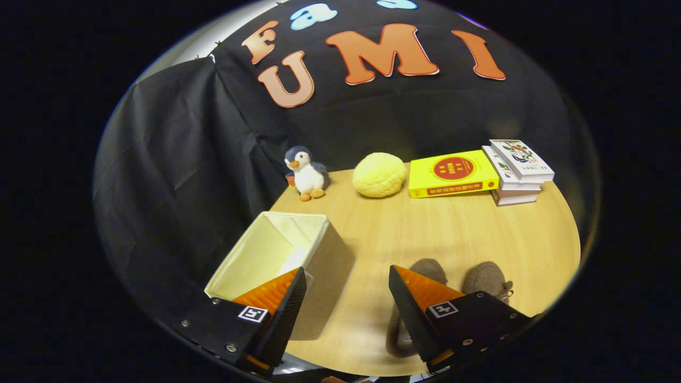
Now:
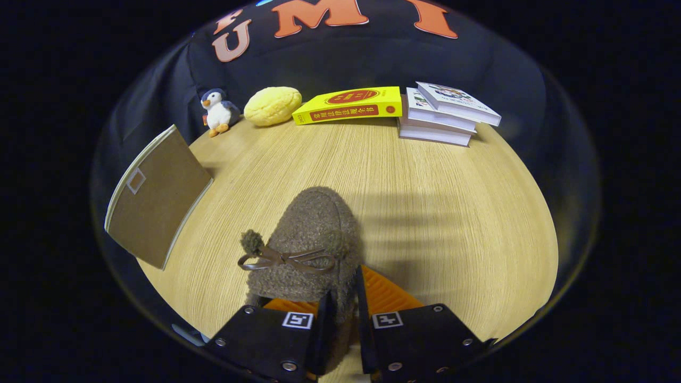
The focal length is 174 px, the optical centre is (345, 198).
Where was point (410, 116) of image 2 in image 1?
[504, 187]
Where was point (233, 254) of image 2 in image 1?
hidden
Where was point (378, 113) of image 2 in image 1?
[482, 187]
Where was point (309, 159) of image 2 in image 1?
[449, 236]
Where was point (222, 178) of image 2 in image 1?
[367, 257]
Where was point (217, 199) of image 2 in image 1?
[375, 278]
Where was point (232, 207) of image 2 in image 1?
hidden
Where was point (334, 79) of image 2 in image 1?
[416, 140]
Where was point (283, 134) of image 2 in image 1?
[405, 209]
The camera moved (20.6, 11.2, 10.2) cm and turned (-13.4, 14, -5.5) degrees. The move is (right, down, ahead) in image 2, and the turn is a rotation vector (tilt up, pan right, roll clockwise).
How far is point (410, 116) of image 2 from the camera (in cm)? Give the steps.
Match in image 1: (504, 187)
Lens distortion: too large to triangulate
Estimated depth: about 29.2 cm
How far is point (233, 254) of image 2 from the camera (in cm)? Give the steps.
Match in image 1: hidden, so can't triangulate
Estimated depth: about 19.5 cm
